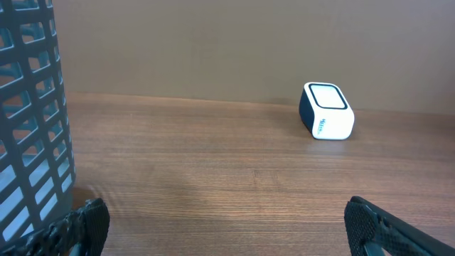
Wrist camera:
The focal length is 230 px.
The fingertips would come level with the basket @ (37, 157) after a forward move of 10 cm.
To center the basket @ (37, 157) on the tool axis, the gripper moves 17 cm left and 4 cm down.
